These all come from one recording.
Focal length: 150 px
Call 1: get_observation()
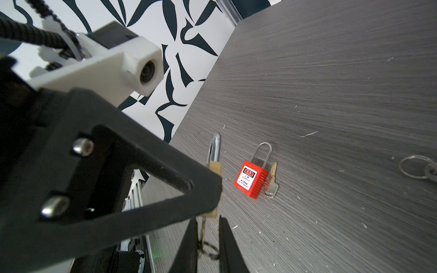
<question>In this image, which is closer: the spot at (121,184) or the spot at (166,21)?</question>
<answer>the spot at (121,184)</answer>
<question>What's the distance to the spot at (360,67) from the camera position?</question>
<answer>0.215 m</answer>
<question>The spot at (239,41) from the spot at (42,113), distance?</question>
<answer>0.567 m</answer>
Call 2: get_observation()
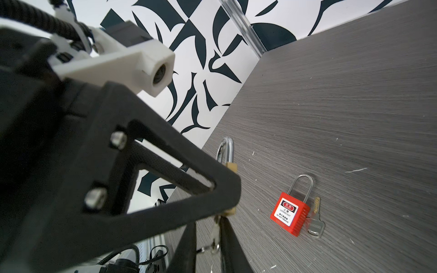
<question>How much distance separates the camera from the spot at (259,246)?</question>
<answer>0.254 m</answer>
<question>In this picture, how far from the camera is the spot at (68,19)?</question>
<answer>0.105 m</answer>
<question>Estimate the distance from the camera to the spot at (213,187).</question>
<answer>0.081 m</answer>
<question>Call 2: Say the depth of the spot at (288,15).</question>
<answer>0.494 m</answer>
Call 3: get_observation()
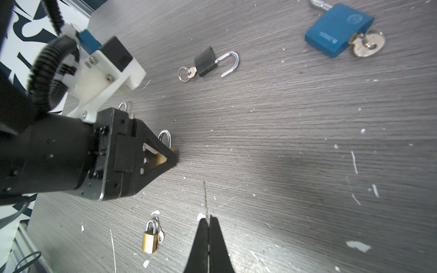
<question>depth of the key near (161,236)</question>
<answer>0.202 m</answer>
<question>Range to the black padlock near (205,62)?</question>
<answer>0.213 m</answer>
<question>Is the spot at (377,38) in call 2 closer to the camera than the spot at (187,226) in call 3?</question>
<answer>nope</answer>
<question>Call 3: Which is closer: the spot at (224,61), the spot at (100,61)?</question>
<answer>the spot at (100,61)</answer>
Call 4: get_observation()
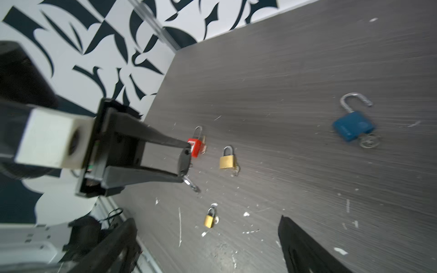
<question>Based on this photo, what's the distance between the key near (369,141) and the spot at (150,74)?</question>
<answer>0.826 m</answer>
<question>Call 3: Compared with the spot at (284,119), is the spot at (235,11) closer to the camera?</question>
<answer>nope</answer>
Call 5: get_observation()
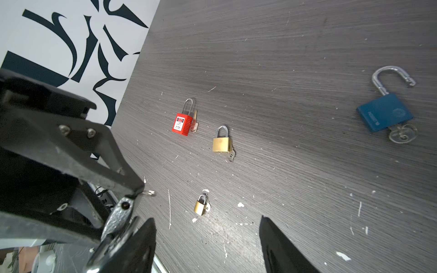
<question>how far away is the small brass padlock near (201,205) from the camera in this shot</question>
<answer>0.299 m</answer>
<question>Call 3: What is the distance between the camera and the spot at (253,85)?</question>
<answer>0.182 m</answer>
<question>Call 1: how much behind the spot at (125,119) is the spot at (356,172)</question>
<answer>0.099 m</answer>
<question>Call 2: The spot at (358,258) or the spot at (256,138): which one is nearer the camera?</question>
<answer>the spot at (358,258)</answer>
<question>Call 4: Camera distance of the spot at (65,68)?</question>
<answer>0.558 m</answer>
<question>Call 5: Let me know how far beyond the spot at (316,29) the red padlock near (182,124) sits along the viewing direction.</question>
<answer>0.100 m</answer>
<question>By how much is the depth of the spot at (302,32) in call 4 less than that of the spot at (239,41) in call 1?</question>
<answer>0.135 m</answer>
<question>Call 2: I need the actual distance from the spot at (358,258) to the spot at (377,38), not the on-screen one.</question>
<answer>0.363 m</answer>
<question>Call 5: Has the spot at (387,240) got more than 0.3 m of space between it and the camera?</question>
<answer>nope</answer>
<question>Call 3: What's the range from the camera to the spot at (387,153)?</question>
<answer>0.115 m</answer>
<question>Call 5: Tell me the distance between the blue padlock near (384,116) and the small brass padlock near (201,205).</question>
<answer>0.294 m</answer>
